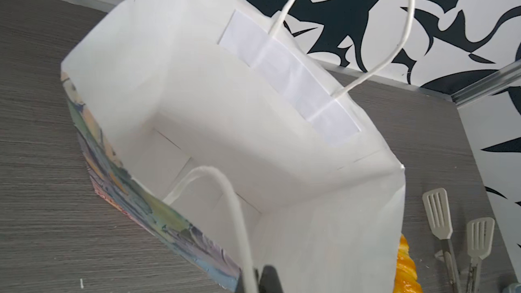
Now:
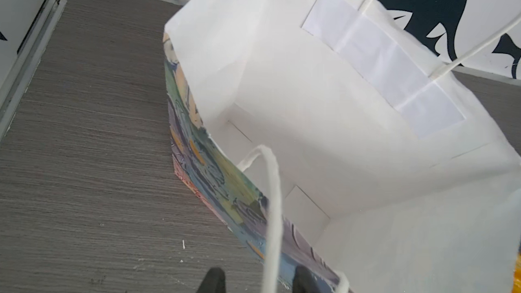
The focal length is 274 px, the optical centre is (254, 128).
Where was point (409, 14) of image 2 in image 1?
[321, 26]
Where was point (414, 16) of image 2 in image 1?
[326, 28]
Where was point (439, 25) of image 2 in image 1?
[347, 38]
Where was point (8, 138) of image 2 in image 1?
out of view
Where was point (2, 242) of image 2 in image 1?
out of view
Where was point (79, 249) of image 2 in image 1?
out of view
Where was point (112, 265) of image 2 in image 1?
out of view
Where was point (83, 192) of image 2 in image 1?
out of view
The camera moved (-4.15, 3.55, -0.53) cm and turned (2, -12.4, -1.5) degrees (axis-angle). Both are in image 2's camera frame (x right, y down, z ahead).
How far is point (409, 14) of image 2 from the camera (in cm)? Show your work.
In image 1: (321, 26)
Lens distortion: small, but non-square pixels can throw off triangulation
Depth ≈ 52.1 cm
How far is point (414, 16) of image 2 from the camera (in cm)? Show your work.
In image 1: (326, 28)
Lens distortion: small, but non-square pixels can throw off triangulation
Depth ≈ 52.2 cm
